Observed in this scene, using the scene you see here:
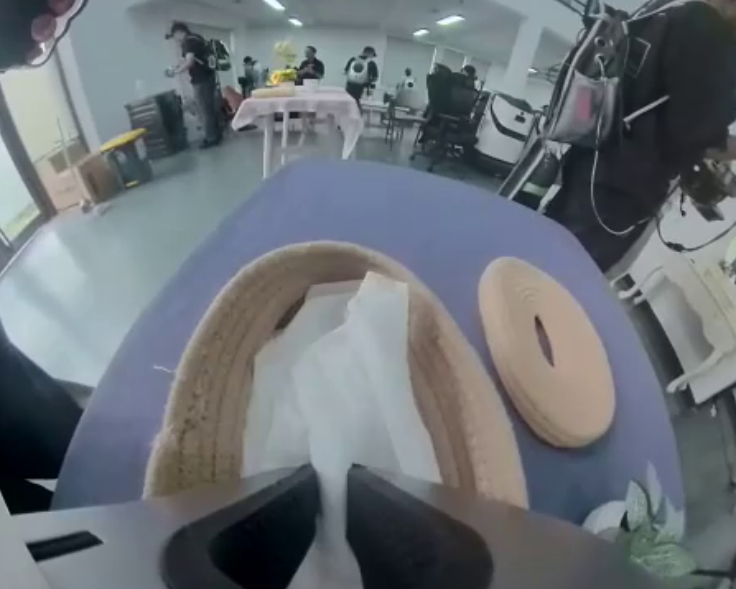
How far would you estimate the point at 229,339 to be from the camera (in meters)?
0.113

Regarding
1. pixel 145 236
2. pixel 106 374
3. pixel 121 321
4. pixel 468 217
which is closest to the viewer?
pixel 106 374

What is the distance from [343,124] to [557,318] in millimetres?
1453

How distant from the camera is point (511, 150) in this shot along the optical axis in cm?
286.3

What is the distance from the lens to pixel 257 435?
0.334ft

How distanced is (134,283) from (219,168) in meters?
1.628

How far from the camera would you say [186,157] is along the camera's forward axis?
2.392 metres

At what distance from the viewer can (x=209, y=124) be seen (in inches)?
97.68

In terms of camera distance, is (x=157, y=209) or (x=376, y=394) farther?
(x=157, y=209)

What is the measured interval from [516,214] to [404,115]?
3099mm

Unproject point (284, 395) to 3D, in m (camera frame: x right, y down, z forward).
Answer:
(-0.041, 0.049, 0.108)

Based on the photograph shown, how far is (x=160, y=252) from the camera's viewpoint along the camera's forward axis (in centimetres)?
132.5

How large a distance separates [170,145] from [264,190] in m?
3.460

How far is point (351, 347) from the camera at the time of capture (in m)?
0.111

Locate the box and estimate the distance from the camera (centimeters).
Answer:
(213, 369), 10.5 centimeters

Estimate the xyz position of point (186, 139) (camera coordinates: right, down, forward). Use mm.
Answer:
(-2209, -2115, 2507)

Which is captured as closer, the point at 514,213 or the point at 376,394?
the point at 376,394

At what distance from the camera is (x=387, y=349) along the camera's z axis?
11.0 cm
